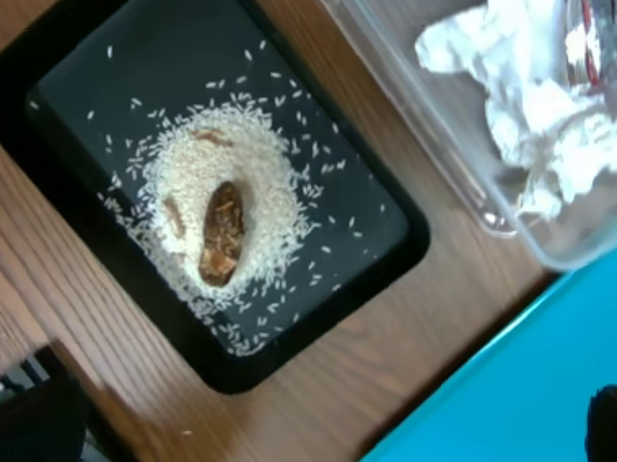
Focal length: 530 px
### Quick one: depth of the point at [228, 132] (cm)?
36.7

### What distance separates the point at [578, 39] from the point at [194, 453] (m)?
0.394

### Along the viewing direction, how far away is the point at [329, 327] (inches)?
14.5

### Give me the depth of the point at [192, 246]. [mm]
377

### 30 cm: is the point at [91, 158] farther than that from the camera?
yes

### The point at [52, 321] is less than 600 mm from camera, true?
yes

